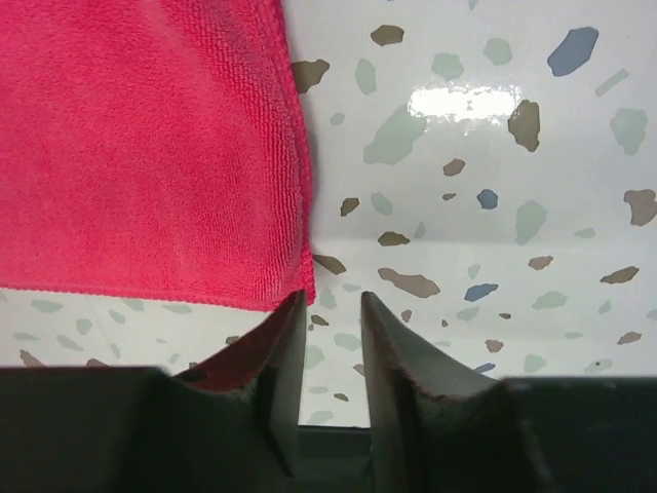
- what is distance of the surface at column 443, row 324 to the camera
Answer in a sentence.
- The camera sees the surface at column 443, row 324 at a depth of 8.0 inches.
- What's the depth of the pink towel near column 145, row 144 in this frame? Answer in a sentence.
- Seen from the camera, the pink towel near column 145, row 144 lies at a depth of 6.0 inches.
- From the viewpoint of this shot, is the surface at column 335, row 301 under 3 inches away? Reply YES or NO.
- NO.
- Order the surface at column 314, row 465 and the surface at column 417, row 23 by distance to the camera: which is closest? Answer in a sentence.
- The surface at column 314, row 465 and the surface at column 417, row 23 differ in depth, and the closer of them is the surface at column 417, row 23.
